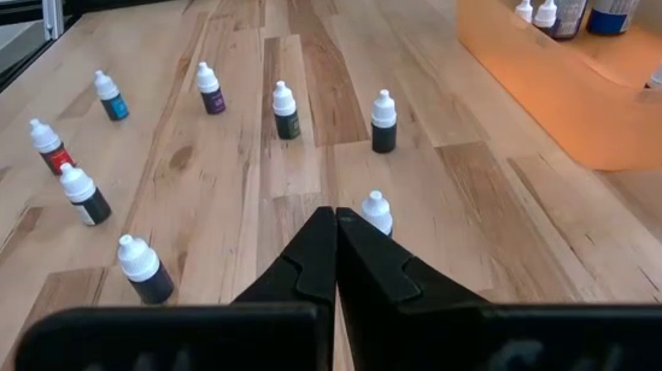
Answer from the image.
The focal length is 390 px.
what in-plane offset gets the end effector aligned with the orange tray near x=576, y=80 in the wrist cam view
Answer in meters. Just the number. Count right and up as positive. (0.166, 0.014)
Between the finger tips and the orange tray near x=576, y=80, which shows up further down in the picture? the finger tips
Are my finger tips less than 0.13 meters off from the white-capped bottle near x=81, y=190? no
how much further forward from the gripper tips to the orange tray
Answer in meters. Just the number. 0.150
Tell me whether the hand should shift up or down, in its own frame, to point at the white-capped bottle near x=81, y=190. down
